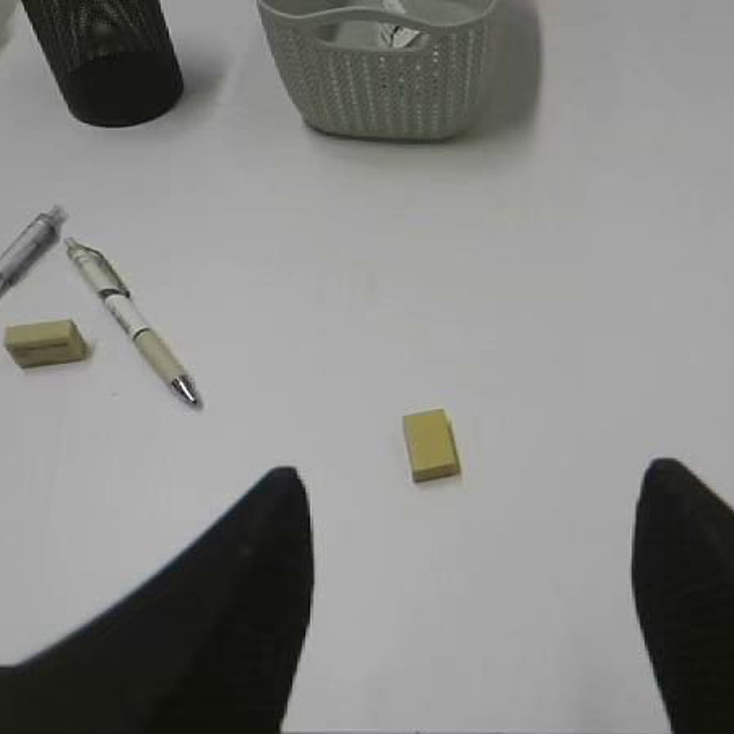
Determine whether the yellow eraser at pixel 426,431 or the grey pen at pixel 94,267 is closer to the gripper's fingertip. Format: JSON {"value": "yellow eraser"}
can u tell if the basket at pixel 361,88 is left or right of gripper
Format: JSON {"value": "left"}
Still short of the basket after the jaws advance 30 cm straight ahead? Format: JSON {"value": true}
Vertically, in the tool's frame, how far is it from the tool tip's line to the basket, in centimetres? Format: JSON Use signs: + is up. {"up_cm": 2.2}
